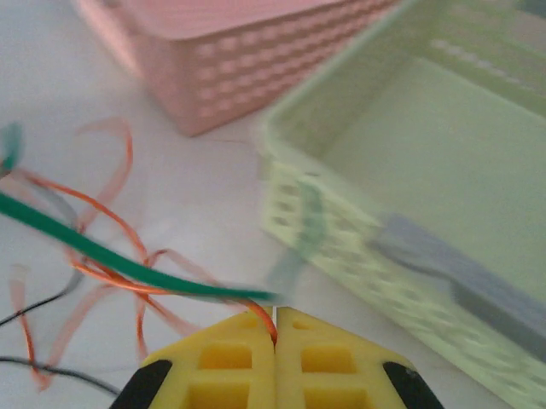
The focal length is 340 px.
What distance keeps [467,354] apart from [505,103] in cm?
26.2

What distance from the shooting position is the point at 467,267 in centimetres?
11.3

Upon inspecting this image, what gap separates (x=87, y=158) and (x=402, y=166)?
0.220 m

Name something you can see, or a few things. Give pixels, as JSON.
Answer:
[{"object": "green cable", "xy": [102, 252]}, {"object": "thin black cable", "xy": [41, 303]}, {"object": "orange cable", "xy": [265, 320]}]

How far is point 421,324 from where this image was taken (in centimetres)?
16.3

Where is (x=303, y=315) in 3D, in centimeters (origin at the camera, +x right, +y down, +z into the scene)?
(0.8, 2.8, 8.5)

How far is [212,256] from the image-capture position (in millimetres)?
192

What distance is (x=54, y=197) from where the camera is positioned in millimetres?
200

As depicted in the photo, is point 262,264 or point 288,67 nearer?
point 262,264

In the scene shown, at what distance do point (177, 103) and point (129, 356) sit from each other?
150mm

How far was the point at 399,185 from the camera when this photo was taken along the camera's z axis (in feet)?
0.779

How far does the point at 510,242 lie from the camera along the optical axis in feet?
0.728

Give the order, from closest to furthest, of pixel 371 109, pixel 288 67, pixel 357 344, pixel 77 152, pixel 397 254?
pixel 357 344, pixel 397 254, pixel 77 152, pixel 288 67, pixel 371 109

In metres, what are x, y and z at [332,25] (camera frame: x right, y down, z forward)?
(0.043, -0.127, 0.237)

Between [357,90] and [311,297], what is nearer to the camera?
[311,297]

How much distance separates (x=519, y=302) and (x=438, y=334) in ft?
0.197

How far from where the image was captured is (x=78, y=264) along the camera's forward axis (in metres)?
0.178

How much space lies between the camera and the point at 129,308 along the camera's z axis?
0.170 meters
